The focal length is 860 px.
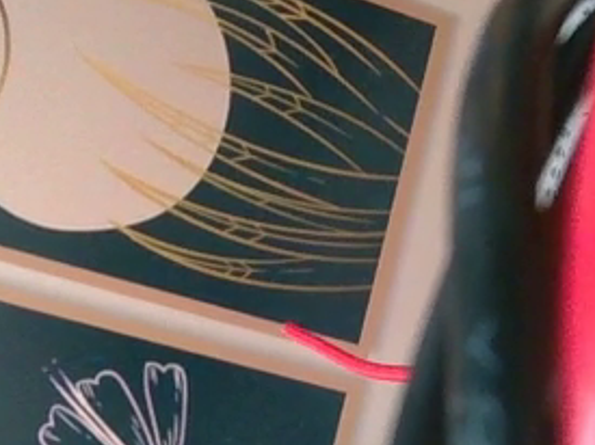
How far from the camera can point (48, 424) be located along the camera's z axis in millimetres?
676

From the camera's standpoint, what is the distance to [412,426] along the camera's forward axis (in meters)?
0.056

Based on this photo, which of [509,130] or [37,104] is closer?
[509,130]

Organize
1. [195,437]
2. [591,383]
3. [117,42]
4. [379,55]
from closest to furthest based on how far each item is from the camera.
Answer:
1. [591,383]
2. [195,437]
3. [117,42]
4. [379,55]

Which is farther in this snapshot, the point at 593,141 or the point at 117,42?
the point at 117,42

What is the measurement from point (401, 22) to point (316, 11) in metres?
0.080

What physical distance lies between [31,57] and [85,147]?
0.087 meters

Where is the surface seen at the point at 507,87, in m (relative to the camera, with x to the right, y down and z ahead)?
(0.015, -0.009, 0.061)

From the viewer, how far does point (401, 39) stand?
804 millimetres

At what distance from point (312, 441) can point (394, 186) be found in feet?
0.783

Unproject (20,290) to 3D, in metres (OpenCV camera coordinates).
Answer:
(-0.223, 0.056, 0.692)

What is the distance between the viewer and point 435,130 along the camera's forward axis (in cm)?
79.4

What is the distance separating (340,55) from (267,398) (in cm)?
31.5

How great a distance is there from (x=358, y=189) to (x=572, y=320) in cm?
71.8

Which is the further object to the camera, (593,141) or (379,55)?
(379,55)

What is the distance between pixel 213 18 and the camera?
0.769 metres

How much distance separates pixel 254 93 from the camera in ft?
2.508

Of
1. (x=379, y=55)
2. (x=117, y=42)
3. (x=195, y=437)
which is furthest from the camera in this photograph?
(x=379, y=55)

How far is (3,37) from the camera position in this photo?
72.7 centimetres

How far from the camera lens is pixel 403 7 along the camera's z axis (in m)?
0.810

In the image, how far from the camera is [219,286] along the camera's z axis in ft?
2.383

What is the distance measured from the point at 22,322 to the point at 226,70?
276mm

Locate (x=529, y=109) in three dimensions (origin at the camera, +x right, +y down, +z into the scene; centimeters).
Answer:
(1.6, -0.8, 6.0)
